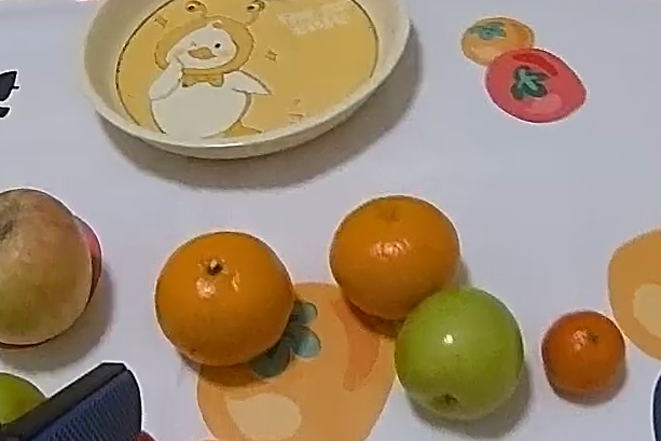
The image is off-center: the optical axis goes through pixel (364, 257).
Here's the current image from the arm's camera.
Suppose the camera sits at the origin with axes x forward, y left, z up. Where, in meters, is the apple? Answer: (0.328, 0.163, -0.044)
